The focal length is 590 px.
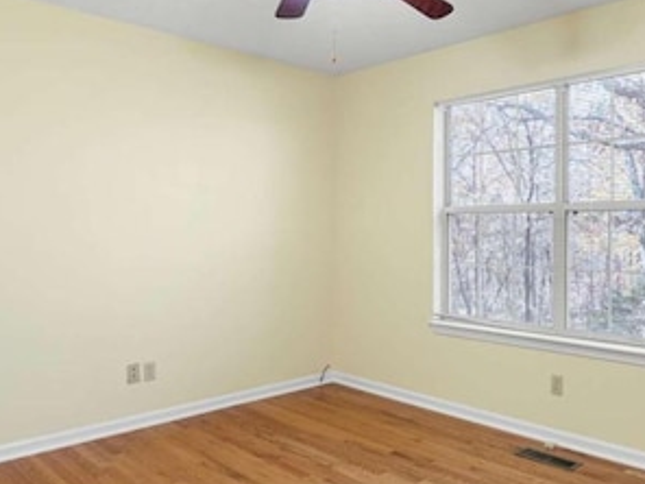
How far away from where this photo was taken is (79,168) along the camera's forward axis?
12.3 feet

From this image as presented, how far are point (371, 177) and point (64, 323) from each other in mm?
2287

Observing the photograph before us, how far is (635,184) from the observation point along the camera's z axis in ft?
9.98

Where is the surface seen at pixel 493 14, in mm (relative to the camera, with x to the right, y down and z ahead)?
(1020, -1341, 3374)

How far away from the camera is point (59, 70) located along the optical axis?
3666mm

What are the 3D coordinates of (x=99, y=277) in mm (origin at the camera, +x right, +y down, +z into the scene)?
(-1309, 219, 3835)

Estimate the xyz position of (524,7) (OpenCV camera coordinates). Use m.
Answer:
(1.16, -1.34, 3.24)

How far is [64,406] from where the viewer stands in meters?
3.71

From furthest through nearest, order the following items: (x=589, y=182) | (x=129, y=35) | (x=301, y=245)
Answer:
(x=301, y=245), (x=129, y=35), (x=589, y=182)

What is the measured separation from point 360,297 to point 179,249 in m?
1.42

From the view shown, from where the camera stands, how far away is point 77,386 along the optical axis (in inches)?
148

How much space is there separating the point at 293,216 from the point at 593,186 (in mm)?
2310

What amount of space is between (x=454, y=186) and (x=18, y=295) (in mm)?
2736

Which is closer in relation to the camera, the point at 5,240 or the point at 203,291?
the point at 5,240

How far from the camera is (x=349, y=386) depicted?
185 inches

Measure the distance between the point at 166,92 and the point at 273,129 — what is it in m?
0.83

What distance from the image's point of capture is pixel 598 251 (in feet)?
10.6

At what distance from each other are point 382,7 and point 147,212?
195cm

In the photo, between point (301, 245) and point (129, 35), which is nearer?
point (129, 35)

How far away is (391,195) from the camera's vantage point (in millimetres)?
4437

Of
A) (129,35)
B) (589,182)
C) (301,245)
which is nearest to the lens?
(589,182)

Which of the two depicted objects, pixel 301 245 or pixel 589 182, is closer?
pixel 589 182

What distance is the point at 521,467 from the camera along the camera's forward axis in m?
3.00
